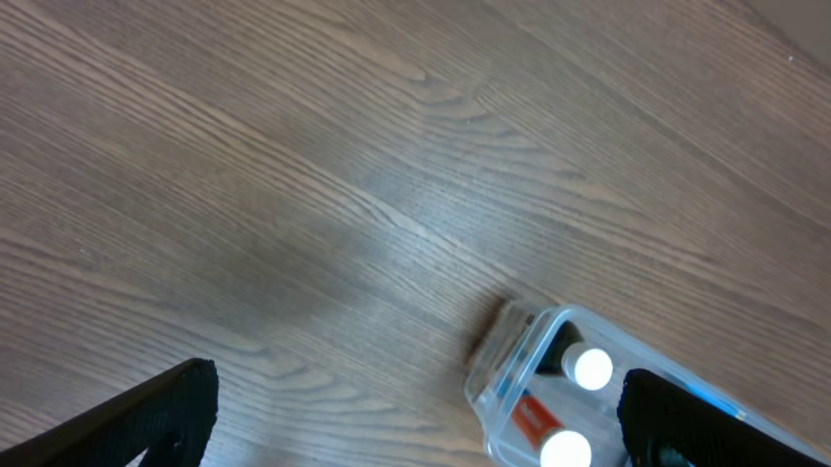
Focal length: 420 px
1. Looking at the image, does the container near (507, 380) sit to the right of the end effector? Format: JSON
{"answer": true}
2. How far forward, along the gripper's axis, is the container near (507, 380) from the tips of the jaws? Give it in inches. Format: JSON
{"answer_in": 7.0}
